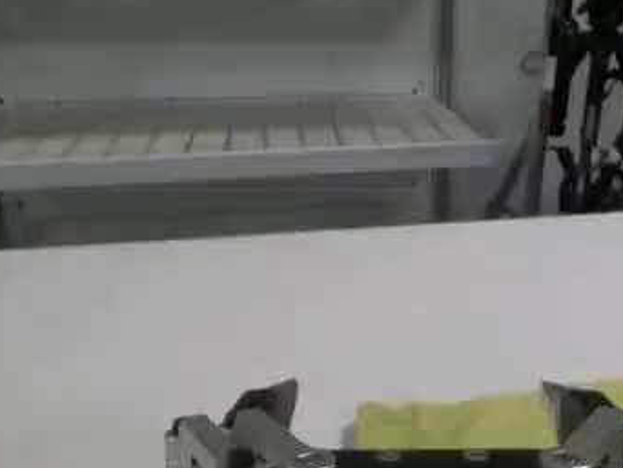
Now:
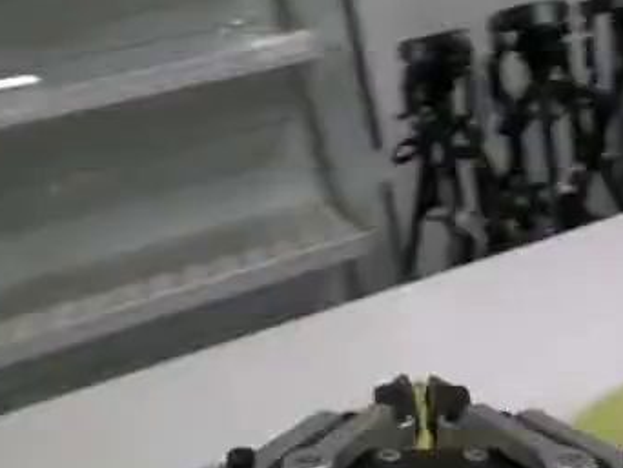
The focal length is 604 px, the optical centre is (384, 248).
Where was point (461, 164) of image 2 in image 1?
[613, 93]
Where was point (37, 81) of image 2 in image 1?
out of view
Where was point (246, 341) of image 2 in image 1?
[388, 232]
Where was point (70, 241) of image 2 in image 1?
[149, 68]
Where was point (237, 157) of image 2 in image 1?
[353, 20]
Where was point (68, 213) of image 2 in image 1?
[154, 36]
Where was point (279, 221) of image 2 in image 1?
[384, 104]
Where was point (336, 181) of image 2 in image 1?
[459, 75]
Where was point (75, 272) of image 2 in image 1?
[149, 104]
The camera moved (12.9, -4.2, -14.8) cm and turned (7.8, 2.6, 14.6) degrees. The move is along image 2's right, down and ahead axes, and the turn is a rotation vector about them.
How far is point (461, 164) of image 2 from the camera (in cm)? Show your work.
In image 1: (613, 93)
Lens distortion: small
Without the rotation = (613, 93) rotated by (-7.8, -2.6, -14.6) degrees = (542, 132)
Parallax in x = 542 − 461 = 81 px
Pixels from centre = 542 − 384 = 158 px
Depth = (focal length × move right − pixels from centre × move ahead) ÷ parallax = (604 × 12.9 − 158 × (-14.8)) ÷ 81 = (7791.6 − (-2338.4)) ÷ 81 = 10130 ÷ 81 = 125.1 cm
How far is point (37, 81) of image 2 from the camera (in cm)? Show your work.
In image 1: out of view, so can't triangulate
Depth ≈ 123.4 cm
